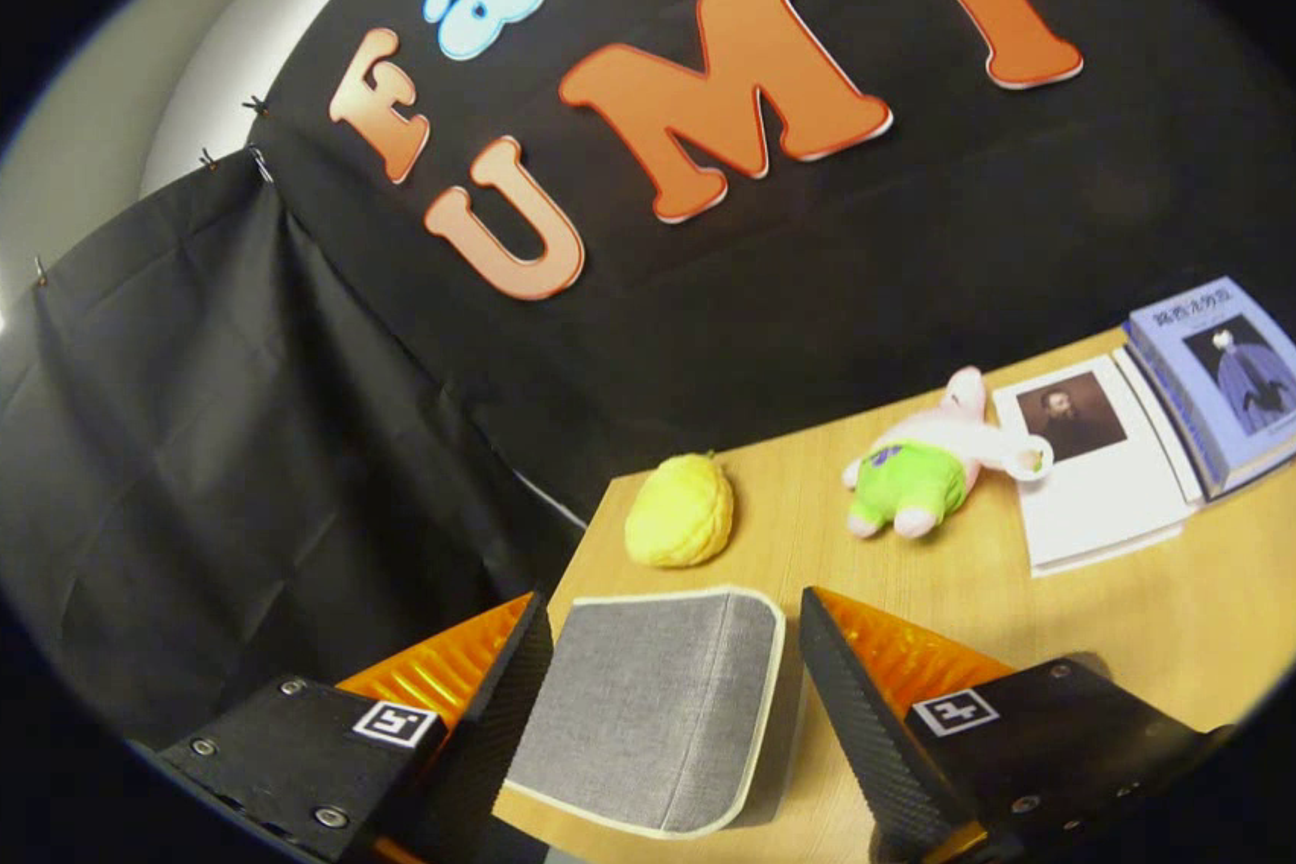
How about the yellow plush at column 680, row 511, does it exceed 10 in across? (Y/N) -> N
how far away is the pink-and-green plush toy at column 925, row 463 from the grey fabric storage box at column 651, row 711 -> 14.0 in
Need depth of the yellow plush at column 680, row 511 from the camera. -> 24.2 in
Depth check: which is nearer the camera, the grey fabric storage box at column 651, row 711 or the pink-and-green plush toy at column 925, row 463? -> the grey fabric storage box
